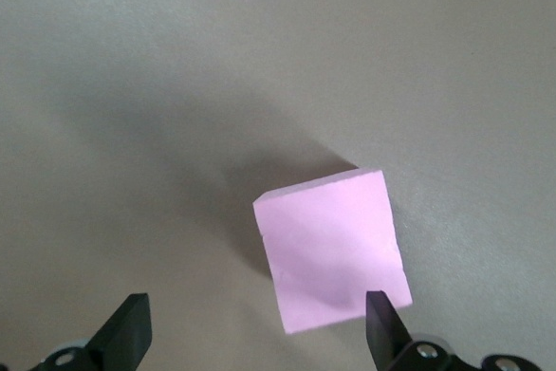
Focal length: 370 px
| fingertips → the cube at (331, 250) | 39 mm |
